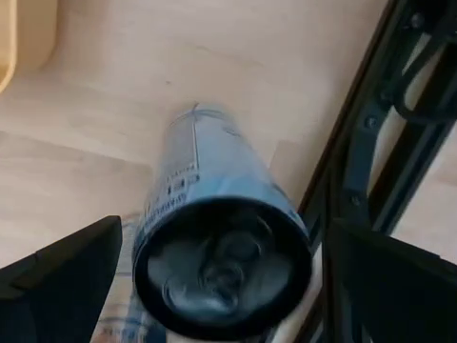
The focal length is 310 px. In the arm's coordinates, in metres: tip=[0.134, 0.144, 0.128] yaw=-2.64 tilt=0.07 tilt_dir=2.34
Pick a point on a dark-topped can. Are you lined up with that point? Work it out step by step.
Dark-topped can: pixel (219, 257)
Going straight down, the gripper lands at: (227, 224)
Error right in the image: about -0.003 m
Error up in the image: about -0.007 m
Image right, in the arm's axes = (cos(yaw), sin(yaw)) = (cos(-2.64), sin(-2.64)) = (-0.877, -0.481)
Image up, in the arm's axes = (-sin(yaw), cos(yaw)) = (0.481, -0.877)
Move = error right * image right + error up * image up = -0.003 * (-0.877, -0.481) + (-0.007) * (0.481, -0.877) = (-0.001, 0.008) m
Target = tip + move = (0.134, 0.144) + (-0.001, 0.008) = (0.133, 0.152) m
Distance to move = sqrt((-0.001)^2 + 0.008^2) = 0.008 m
Lined up (within 0.02 m)? 0.008 < 0.02, so yes
